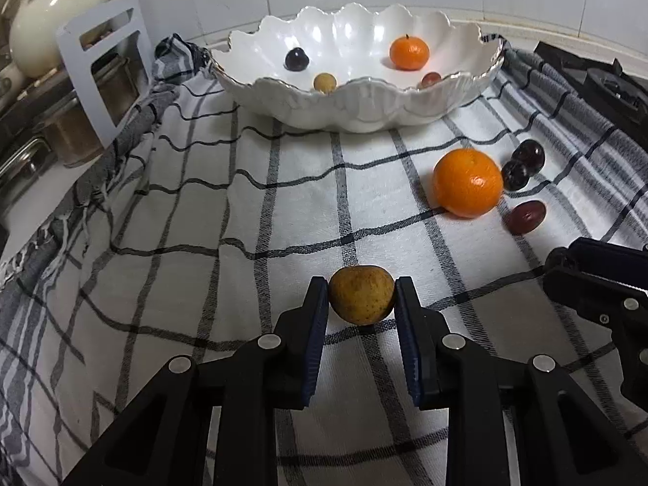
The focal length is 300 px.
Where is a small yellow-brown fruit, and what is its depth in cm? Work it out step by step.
Location: (362, 300)
Endpoints: (361, 265), (361, 326)
Size in the image = 326 - 265 = 61 px
Physical size ~ 2.4 cm
Distance from the camera = focal length * physical size / size in the image = 300 * 2.4 / 61 = 11.8 cm
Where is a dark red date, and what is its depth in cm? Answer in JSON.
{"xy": [525, 217], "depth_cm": 17.1}
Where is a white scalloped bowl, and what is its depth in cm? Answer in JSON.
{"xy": [359, 110], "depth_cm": 19.0}
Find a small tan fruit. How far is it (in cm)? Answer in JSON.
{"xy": [325, 82], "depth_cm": 27.0}
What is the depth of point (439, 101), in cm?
19.6
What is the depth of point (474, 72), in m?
0.261
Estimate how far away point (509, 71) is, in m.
0.329
